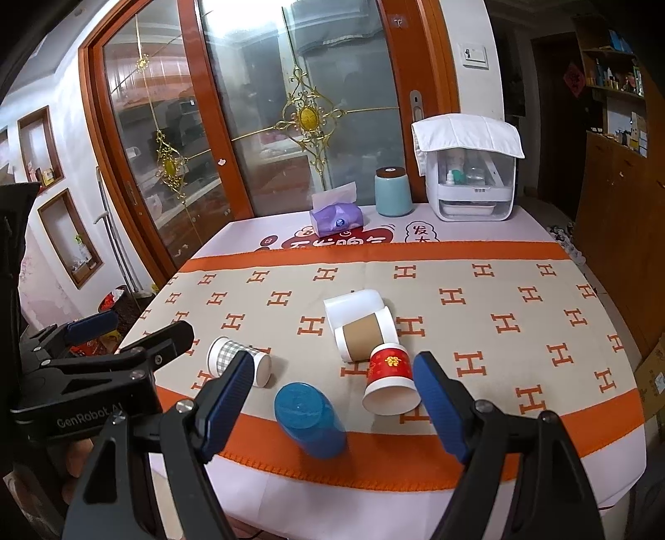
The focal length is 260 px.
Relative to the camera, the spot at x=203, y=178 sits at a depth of 929 mm.
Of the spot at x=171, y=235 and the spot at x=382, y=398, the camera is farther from the spot at x=171, y=235.
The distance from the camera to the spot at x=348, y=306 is 393 mm.
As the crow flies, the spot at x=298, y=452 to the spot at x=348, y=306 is 227 mm.
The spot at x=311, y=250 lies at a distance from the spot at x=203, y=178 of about 689 mm.
